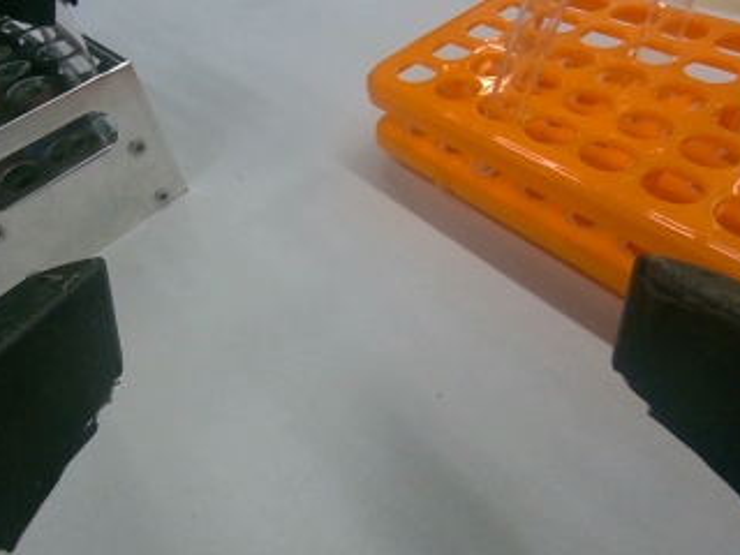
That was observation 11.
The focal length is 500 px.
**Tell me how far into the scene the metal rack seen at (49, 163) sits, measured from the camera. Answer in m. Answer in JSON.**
{"estimate_m": 0.206}

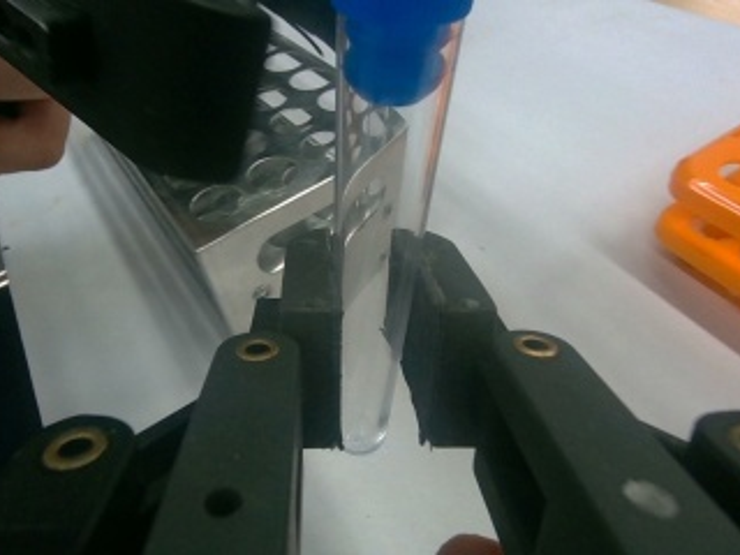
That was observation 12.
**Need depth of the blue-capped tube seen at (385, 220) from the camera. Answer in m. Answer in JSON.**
{"estimate_m": 0.070}

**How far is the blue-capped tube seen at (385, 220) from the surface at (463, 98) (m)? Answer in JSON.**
{"estimate_m": 0.297}

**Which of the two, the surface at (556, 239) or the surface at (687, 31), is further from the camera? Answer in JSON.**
{"estimate": "surface at (687, 31)"}

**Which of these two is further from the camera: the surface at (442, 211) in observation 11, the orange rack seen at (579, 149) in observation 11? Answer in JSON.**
{"estimate": "surface at (442, 211) in observation 11"}

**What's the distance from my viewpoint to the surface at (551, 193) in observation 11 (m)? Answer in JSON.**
{"estimate_m": 0.183}

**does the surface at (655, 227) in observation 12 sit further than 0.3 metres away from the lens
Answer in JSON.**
{"estimate": false}

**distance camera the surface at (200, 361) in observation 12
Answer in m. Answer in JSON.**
{"estimate_m": 0.219}

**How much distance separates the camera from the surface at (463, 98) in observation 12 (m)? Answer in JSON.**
{"estimate_m": 0.339}

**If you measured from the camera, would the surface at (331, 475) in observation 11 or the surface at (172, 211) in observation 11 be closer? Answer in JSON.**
{"estimate": "surface at (331, 475) in observation 11"}

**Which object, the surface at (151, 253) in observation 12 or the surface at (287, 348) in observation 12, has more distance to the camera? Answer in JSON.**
{"estimate": "surface at (151, 253) in observation 12"}

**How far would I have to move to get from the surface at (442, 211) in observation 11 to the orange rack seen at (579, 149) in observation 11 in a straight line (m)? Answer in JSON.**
{"estimate_m": 0.070}

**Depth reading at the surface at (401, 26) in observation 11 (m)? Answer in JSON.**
{"estimate_m": 0.351}

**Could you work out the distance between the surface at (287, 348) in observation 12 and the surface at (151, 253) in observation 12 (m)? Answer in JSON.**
{"estimate_m": 0.221}

